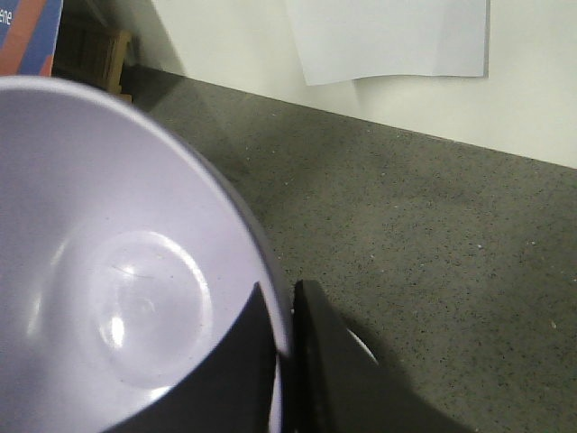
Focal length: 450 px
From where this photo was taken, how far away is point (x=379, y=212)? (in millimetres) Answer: ~546 mm
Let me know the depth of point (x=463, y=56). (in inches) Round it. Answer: ~19 in
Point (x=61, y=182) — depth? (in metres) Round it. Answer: ~0.14 m
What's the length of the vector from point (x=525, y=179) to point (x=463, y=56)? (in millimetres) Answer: ~159 mm
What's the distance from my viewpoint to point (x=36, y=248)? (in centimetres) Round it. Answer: ~15 cm
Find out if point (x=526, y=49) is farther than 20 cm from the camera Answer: yes
